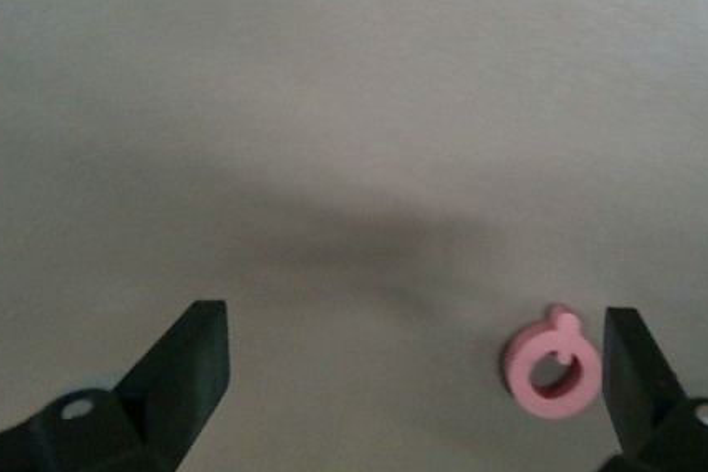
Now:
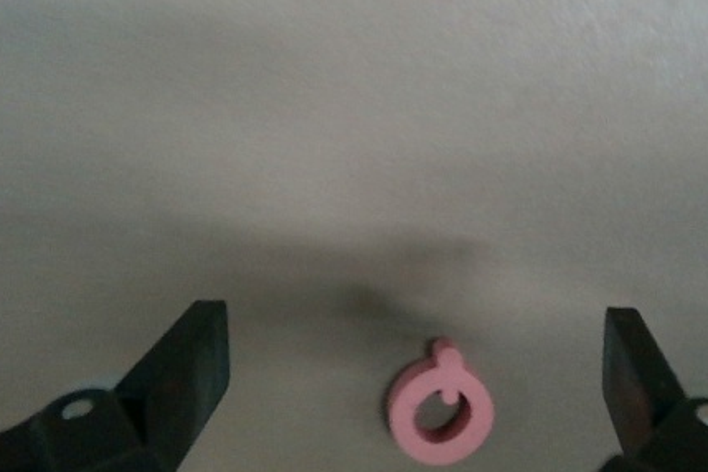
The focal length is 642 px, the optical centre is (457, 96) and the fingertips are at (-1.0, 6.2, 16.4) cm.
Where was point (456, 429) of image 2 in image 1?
[565, 388]
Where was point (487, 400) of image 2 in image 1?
[597, 363]
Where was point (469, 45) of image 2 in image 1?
[614, 38]
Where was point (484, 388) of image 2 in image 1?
[595, 353]
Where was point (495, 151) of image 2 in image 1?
[625, 137]
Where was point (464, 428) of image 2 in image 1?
[574, 387]
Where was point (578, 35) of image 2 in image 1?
out of view
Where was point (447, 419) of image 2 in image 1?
[558, 378]
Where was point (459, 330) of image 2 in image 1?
[573, 299]
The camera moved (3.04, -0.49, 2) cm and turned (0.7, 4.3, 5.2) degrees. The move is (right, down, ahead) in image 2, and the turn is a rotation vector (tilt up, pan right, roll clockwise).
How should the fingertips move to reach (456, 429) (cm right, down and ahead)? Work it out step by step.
Match in image 1: (565, 388)
Lens distortion: small
Corrected for the turn = (565, 388) rotated by (-0.7, -4.3, -5.2) degrees = (543, 385)
Shift in x = 543 − 456 = 87 px
Pixels from centre = 543 − 457 = 86 px
Depth = (focal length × move right − pixels from centre × move ahead) / shift = (642 × 3.04 − 86 × 2) / 87 = (1951.68 − 172) / 87 = 1779.68 / 87 = 20.5 cm
Right of the camera ≈ 0.0 cm
Down from the camera ≈ 10.8 cm
Offset = (right, down, depth) − fingertips = (0.0, 10.8, 20.5) − (-1.0, 6.2, 16.4) = (1.0, 4.6, 4.1) cm
Would the fingertips close on that exact spot? no
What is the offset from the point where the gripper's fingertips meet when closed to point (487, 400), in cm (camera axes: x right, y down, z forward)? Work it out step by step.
Match in image 1: (597, 363)
Lens distortion: small
Corrected for the turn = (597, 363) rotated by (-0.7, -4.3, -5.2) degrees = (571, 357)
Shift in x = 571 − 487 = 84 px
Pixels from centre = 571 − 457 = 114 px
Depth = (focal length × move right − pixels from centre × move ahead) / shift = (642 × 3.04 − 114 × 2) / 84 = (1951.68 − 228) / 84 = 1723.68 / 84 = 20.5 cm
Right of the camera = (x − centre x) × depth / focal length = (487 − 457) × 20.5 / 642 = 1.0 cm
Down from the camera = (y − centre y) × depth / focal length = (400 − 96) × 20.5 / 642 = 9.7 cm
Offset = (right, down, depth) − fingertips = (1.0, 9.7, 20.5) − (-1.0, 6.2, 16.4) = (2.0, 3.5, 4.1) cm
Would the fingertips close on that exact spot? no
